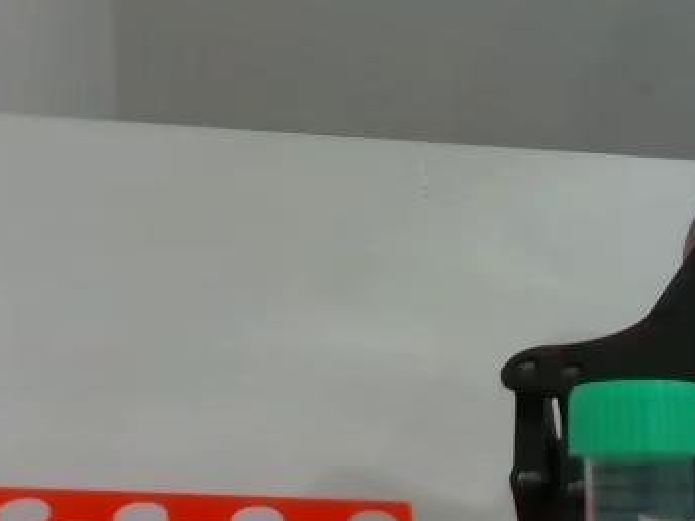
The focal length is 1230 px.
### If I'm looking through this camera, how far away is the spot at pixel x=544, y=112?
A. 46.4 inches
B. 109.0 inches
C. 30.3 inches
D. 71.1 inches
A

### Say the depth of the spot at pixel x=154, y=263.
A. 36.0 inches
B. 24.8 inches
B

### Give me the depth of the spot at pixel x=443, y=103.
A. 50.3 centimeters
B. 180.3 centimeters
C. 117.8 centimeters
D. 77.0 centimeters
C

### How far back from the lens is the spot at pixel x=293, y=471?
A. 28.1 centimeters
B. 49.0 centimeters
B

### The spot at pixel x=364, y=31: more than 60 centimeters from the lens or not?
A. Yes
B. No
A

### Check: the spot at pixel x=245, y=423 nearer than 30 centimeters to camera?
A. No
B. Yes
A

